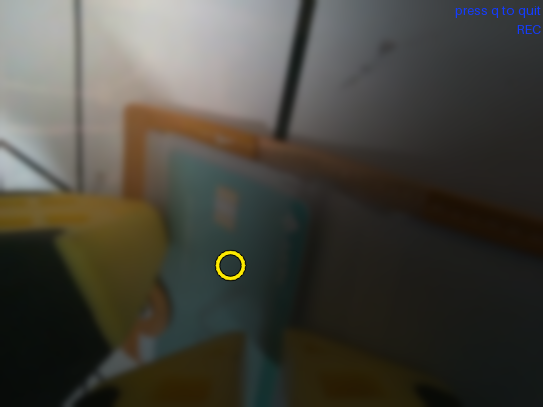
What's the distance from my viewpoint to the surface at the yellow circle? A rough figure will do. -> 10 cm.
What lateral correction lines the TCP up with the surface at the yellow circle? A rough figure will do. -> 1 cm to the left.
